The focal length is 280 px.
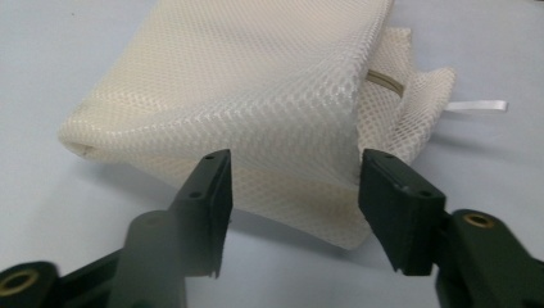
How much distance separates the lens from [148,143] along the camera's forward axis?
0.484ft

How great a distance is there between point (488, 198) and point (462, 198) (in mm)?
15

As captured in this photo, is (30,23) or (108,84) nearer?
(108,84)

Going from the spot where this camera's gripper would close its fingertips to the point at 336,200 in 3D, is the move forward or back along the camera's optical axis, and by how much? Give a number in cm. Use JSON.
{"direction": "forward", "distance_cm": 2.9}

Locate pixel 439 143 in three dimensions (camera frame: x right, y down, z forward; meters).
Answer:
(0.115, -0.007, 0.189)

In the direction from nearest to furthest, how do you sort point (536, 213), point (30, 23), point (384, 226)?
point (384, 226)
point (536, 213)
point (30, 23)

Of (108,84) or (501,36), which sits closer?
(108,84)

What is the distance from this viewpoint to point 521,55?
228mm

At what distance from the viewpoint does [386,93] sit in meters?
0.168

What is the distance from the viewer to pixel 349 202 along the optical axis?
0.140 m

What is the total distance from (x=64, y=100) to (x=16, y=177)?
77 millimetres

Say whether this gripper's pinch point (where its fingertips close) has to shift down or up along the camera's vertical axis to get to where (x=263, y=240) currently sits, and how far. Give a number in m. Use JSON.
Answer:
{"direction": "down", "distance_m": 0.044}

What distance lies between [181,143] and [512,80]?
0.249m

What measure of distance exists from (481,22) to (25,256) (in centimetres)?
40.1

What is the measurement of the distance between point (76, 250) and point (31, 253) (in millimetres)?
29

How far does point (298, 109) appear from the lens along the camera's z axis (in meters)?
0.093

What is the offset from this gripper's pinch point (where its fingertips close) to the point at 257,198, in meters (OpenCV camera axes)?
(-0.016, 0.017, 0.035)

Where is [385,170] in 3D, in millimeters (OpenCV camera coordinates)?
(34, 5, 84)

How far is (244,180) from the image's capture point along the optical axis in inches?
5.88

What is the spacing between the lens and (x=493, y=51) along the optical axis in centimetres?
23.3

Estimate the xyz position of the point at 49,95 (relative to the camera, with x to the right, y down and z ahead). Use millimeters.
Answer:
(-201, -53, 251)

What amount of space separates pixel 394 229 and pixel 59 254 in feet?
0.631

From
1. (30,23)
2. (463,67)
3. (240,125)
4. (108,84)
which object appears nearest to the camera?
(240,125)

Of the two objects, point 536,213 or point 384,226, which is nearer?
point 384,226

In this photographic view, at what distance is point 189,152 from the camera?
13.8 centimetres

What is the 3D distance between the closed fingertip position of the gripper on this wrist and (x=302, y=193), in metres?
0.035

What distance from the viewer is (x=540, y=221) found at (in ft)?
0.514
